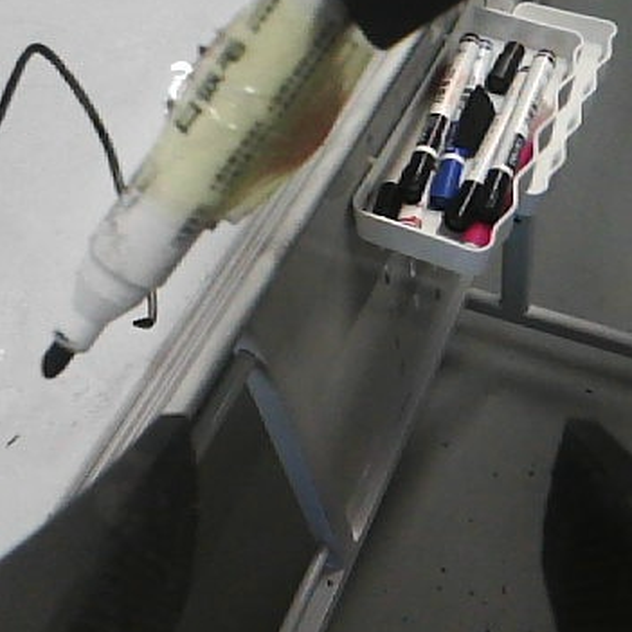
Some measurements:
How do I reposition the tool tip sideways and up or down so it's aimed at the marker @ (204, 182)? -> Left: 3.0 centimeters and up: 2.2 centimeters
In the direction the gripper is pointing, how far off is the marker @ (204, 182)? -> 5.9 centimeters
